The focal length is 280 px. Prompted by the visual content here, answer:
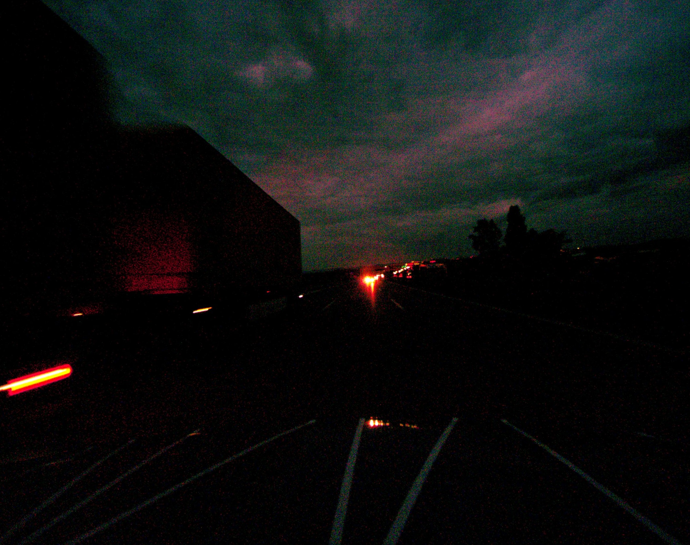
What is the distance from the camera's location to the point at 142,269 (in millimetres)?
4729

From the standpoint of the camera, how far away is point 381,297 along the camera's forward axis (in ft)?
68.0

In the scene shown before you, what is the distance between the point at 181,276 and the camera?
4653 mm

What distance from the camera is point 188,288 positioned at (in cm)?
460

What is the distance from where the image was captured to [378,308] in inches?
551

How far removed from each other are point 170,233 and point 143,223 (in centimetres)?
49

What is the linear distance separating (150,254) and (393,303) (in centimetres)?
1334

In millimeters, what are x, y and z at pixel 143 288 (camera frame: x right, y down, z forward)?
(-3264, 259, 4698)

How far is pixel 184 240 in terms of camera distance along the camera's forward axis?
4620mm

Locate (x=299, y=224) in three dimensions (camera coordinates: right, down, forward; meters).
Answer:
(-1.90, -2.01, 11.73)

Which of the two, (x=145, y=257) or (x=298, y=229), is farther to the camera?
(x=298, y=229)

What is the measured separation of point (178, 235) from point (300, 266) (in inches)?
280

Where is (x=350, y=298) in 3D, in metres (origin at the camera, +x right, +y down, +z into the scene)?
(0.44, 2.00, 21.36)

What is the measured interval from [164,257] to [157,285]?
1.55 ft

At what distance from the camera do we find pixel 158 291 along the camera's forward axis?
466 centimetres

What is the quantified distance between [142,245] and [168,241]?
17.8 inches

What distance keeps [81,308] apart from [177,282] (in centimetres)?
189

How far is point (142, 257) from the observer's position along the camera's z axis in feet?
15.5

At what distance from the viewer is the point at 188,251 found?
181 inches

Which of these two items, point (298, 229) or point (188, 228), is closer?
point (188, 228)
